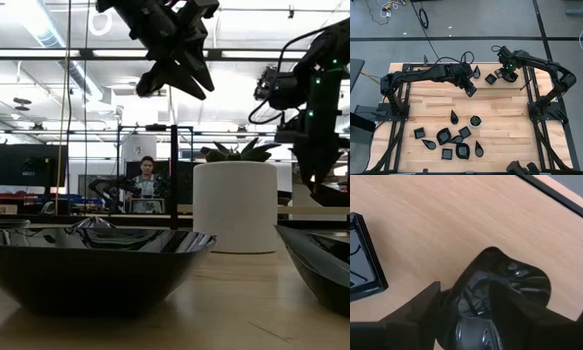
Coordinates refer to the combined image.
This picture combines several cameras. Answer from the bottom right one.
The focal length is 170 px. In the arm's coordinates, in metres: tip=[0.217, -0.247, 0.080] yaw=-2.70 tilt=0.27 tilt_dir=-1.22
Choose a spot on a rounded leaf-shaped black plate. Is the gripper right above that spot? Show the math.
Rounded leaf-shaped black plate: pixel (518, 276)
Spot straight below the gripper: (465, 284)
Gap right in the picture: about 0.041 m
Gap up in the picture: about 0.005 m
Picture right, in the arm's axes = (cos(yaw), sin(yaw)) = (cos(-2.70), sin(-2.70)) = (-0.904, -0.427)
Picture up, in the arm's axes = (-sin(yaw), cos(yaw)) = (0.427, -0.904)
Move = gap right * picture right + gap up * picture up = 0.041 * (-0.904, -0.427) + 0.005 * (0.427, -0.904) = (-0.035, -0.022) m
Target = tip + move = (0.217, -0.247) + (-0.035, -0.022) = (0.182, -0.269) m
Length of the move = sqrt((-0.035)^2 + (-0.022)^2) = 0.041 m
Lined up (within 0.02 m)? 0.041 >= 0.02, so no
